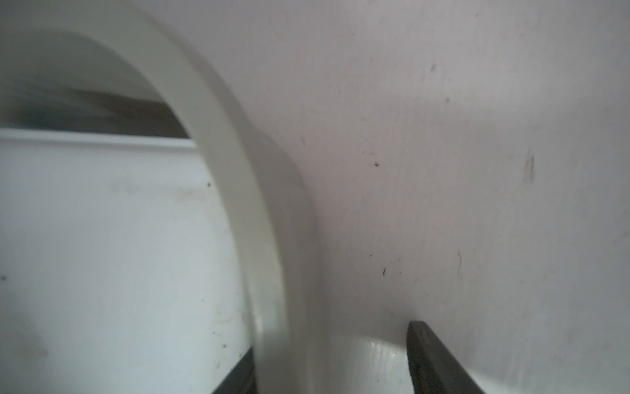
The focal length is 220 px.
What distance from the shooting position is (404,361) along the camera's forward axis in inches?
3.90

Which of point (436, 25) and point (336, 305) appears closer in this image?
point (436, 25)

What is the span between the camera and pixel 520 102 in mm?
78

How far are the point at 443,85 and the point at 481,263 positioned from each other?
0.066 metres

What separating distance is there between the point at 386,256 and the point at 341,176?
0.038 meters

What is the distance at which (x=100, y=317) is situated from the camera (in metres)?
0.078

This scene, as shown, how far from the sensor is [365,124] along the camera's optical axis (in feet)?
0.302

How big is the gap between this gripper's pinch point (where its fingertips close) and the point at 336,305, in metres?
0.011

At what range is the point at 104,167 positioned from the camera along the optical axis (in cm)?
6.8

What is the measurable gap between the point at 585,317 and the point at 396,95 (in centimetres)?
10.2

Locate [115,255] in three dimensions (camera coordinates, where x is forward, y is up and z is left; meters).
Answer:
(0.074, -0.016, 0.071)

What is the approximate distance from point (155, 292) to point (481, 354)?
126 millimetres

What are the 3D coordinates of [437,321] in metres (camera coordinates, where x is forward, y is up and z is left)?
(0.093, -0.046, -0.047)

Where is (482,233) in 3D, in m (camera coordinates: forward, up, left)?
(0.085, -0.011, -0.061)

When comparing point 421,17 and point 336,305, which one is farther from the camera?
point 336,305

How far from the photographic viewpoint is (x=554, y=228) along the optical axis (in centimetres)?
7.9

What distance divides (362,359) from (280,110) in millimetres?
115

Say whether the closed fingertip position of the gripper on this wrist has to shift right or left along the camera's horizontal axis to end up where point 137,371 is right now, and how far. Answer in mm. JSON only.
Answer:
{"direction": "left", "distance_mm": 73}

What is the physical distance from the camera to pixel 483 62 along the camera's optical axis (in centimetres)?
8.0

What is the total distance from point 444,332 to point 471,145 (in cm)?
7.2

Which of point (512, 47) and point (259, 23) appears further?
point (259, 23)

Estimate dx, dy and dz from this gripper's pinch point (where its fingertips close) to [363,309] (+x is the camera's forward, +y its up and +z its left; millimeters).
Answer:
(7, 6, -12)

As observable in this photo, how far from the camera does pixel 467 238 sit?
0.285 feet

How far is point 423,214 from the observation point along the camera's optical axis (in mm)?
90
